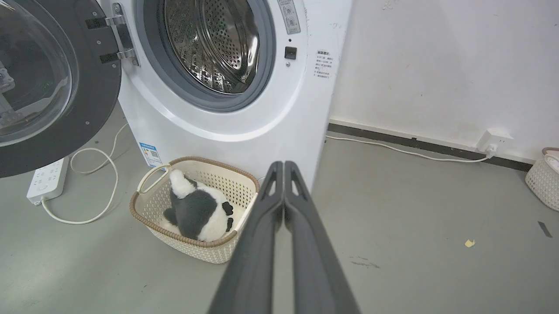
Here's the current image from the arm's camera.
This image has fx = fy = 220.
distant one of pixel (496,25), pixel (408,119) ... pixel (408,119)
distance from the cream perforated basket at (148,205) to the white power strip at (46,179) ... 501 mm
distance from camera to the white power strip at (46,179) ... 729 mm
